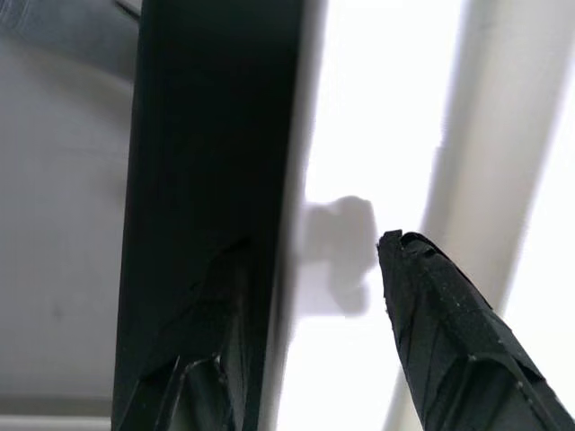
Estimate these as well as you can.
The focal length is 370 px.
Taking depth into account, the surface at (125, 265) and the surface at (325, 348) are 7 cm apart.
Of the surface at (364, 308) and the surface at (419, 401), the more remote from the camera is the surface at (364, 308).
The actual distance between the surface at (364, 308) and the surface at (489, 408) is close to 6 cm.
Comparing how far the surface at (442, 359) and the surface at (325, 348) are from the camera, the nearer is the surface at (442, 359).
The camera sees the surface at (125, 265) at a depth of 11 cm.
The range from the camera to the surface at (190, 167) is 10 cm.
The surface at (190, 167) and the surface at (442, 359) are 8 cm apart.
